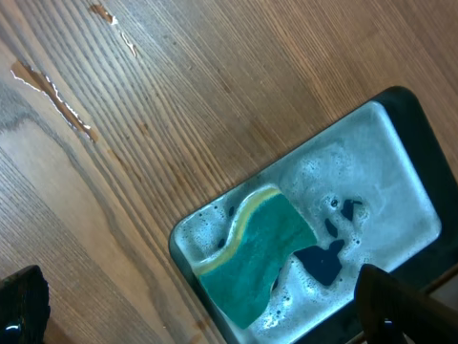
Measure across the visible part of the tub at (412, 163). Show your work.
Actual size ≈ 30.2 cm
Edge pixels: (211, 314), (447, 164)
Apparent size = √((447 - 211)² + (314 - 164)²) = 280 px
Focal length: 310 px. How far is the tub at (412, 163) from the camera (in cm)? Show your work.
Distance = focal length · actual size / apparent size = 310 · 30.2 / 280 = 33.4 cm
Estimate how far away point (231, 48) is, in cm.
30.1
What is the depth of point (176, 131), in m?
0.296
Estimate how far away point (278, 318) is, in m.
0.313
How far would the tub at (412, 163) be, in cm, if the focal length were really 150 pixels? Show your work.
Distance = focal length · actual size / apparent size = 150 · 30.2 / 280 = 16.2 cm
